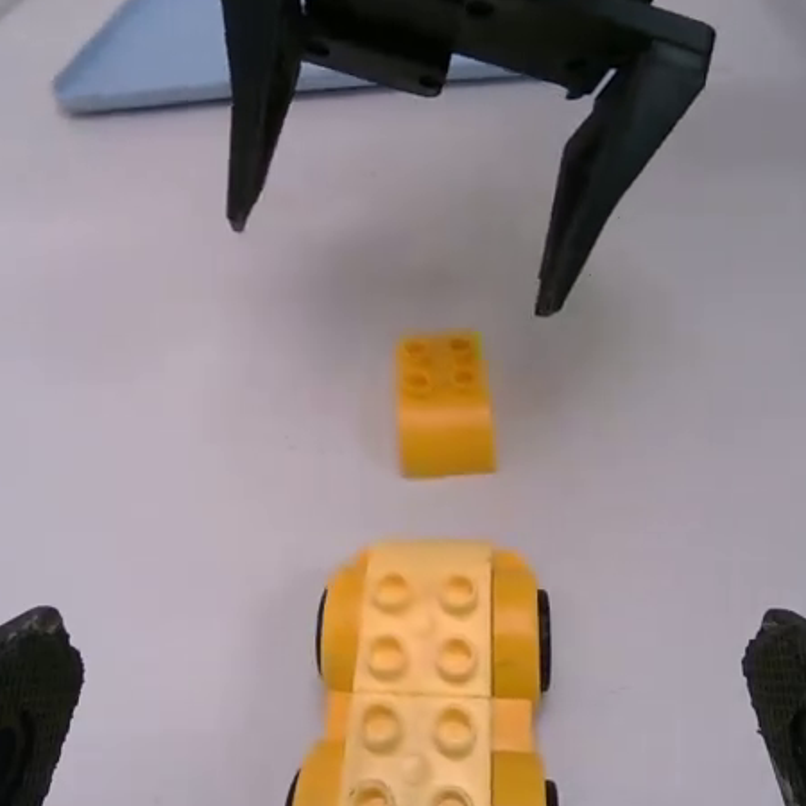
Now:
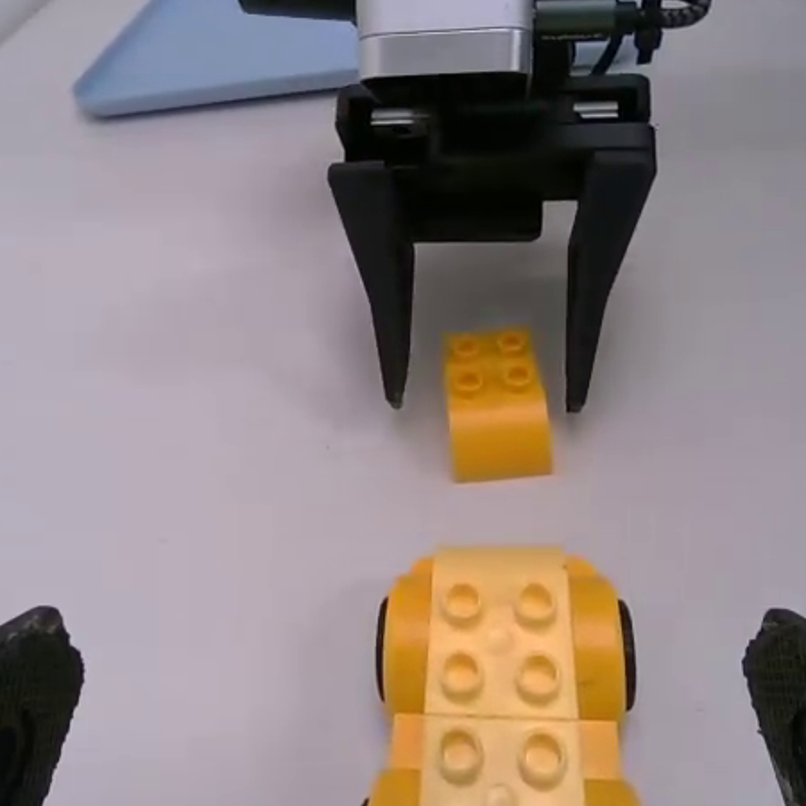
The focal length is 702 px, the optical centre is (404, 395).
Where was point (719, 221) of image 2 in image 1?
[668, 231]
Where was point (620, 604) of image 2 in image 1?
[540, 593]
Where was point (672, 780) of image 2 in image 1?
[584, 754]
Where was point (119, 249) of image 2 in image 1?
[93, 247]
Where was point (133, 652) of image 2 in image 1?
[94, 634]
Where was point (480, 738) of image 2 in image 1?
[401, 713]
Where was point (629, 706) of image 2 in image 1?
[544, 687]
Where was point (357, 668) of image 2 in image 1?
[302, 651]
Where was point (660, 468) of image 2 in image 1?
[595, 467]
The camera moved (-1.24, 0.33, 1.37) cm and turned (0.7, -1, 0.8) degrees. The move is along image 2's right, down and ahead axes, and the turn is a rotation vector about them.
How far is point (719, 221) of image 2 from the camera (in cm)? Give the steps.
In image 1: (668, 231)
Lens distortion: small
Corrected for the turn = (668, 231) rotated by (-0.7, 1, -0.8) degrees = (679, 235)
Parallax in x = 679 - 719 = -40 px
Pixels from centre = 679 - 404 = 275 px
Depth = (focal length × move right - pixels from centre × move ahead) / parallax = (702 × (-1.24) - 275 × 1.37) / (-40) = (-870.48 - 376.75) / (-40) = -1247.23 / (-40) = 31.2 cm
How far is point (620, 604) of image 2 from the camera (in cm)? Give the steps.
In image 1: (540, 593)
Lens distortion: small
Corrected for the turn = (540, 593) rotated by (-0.7, 1, -0.8) degrees = (556, 601)
Parallax in x = 556 - 620 = -64 px
Pixels from centre = 556 - 404 = 152 px
Depth = (focal length × move right - pixels from centre × move ahead) / parallax = (702 × (-1.24) - 152 × 1.37) / (-64) = (-870.48 - 208.24) / (-64) = -1078.72 / (-64) = 16.9 cm
